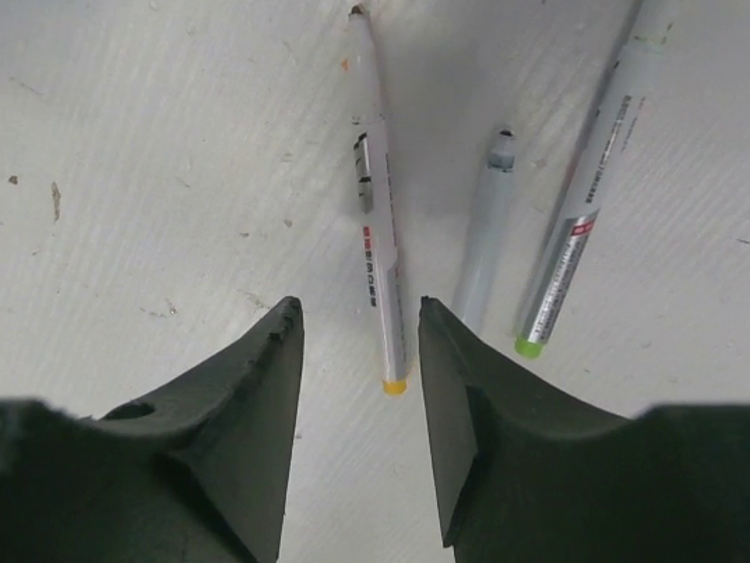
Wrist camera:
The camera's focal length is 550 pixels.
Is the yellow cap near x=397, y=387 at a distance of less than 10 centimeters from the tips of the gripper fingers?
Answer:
Yes.
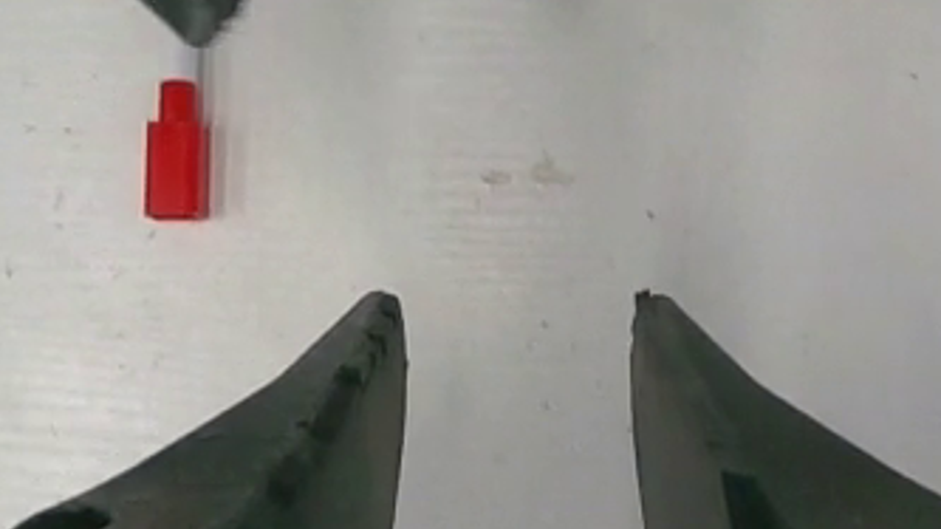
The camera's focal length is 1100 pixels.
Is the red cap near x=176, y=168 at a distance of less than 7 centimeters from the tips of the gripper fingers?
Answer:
No.
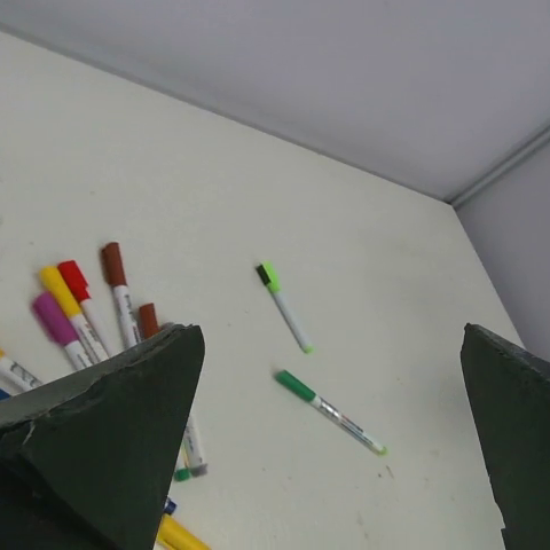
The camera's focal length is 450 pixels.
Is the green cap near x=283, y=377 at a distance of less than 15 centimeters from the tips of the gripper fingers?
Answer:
No.
